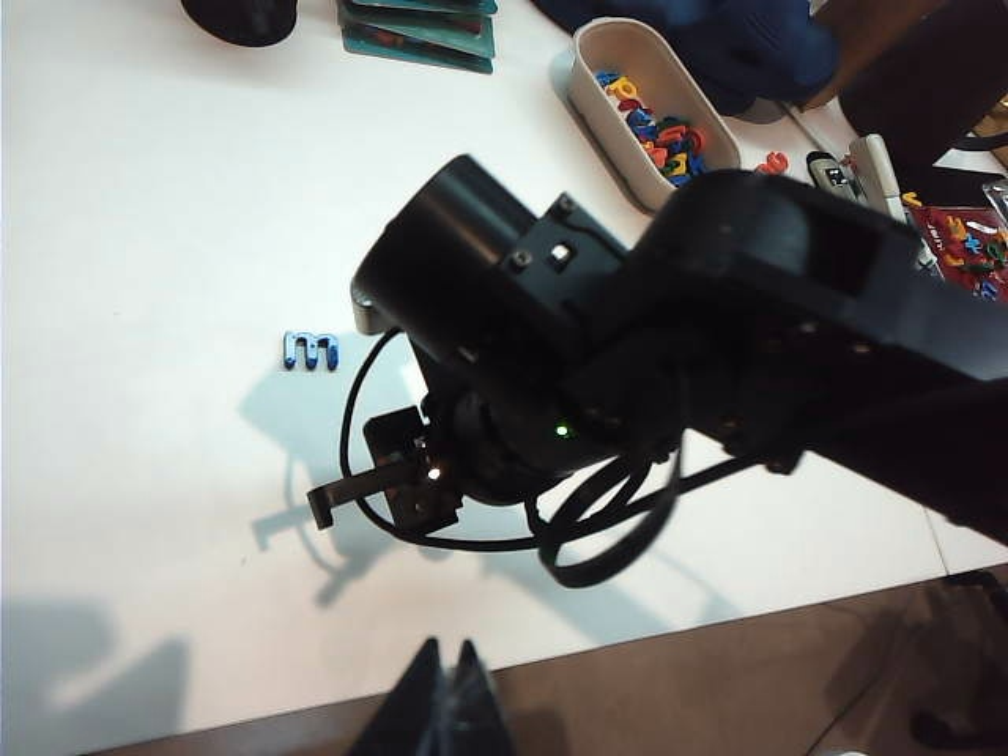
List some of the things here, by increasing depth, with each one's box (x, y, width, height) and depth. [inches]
- blue letter m: [284, 332, 55, 38], 18.5 in
- teal card pack: [339, 0, 156, 72], 24.0 in
- beige plastic container: [569, 17, 171, 194], 26.7 in
- dark blue cloth: [534, 0, 304, 115], 26.8 in
- black cylindrical object: [839, 0, 169, 165], 29.6 in

